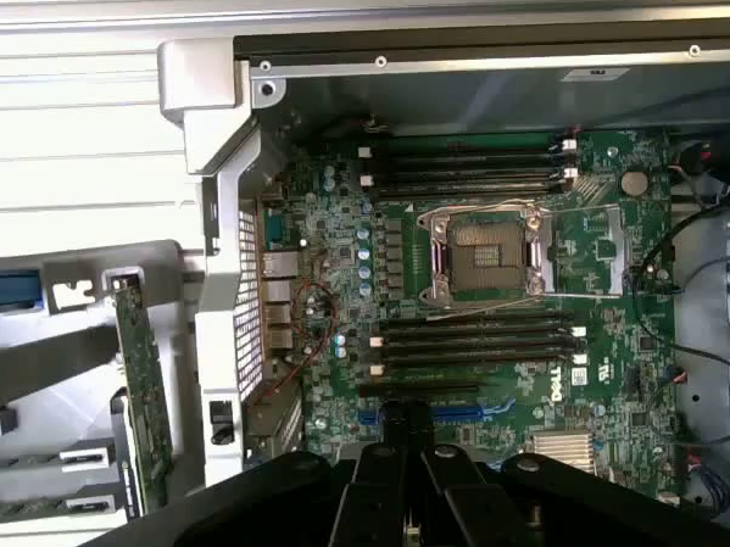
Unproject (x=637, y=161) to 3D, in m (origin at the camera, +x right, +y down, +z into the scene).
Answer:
(0.204, -0.084, 0.355)

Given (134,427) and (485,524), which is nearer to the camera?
(485,524)

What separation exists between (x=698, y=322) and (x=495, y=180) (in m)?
0.189

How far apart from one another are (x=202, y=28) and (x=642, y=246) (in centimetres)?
37.5

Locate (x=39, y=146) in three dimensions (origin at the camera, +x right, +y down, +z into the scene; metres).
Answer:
(-0.256, -0.100, 0.376)

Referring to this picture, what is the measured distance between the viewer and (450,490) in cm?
8.8

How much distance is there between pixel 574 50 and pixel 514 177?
0.461 ft

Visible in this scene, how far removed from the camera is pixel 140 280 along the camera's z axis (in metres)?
0.336

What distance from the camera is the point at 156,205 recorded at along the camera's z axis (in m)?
0.377

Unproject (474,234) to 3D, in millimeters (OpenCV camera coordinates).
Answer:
(82, -29, 357)

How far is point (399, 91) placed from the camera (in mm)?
246

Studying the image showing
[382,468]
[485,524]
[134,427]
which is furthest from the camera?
[134,427]

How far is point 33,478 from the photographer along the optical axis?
371 mm

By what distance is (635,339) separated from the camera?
0.361m

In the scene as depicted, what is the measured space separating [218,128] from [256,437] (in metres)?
0.156

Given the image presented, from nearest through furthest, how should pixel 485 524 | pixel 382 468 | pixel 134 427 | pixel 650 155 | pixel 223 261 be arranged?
pixel 485 524
pixel 382 468
pixel 223 261
pixel 134 427
pixel 650 155

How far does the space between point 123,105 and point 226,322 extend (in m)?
0.258

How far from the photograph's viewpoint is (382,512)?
81mm

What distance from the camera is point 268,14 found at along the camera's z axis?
369mm

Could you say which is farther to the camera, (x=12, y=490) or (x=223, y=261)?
(x=12, y=490)

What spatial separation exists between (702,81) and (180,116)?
0.873 ft

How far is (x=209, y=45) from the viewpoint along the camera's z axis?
0.680 ft
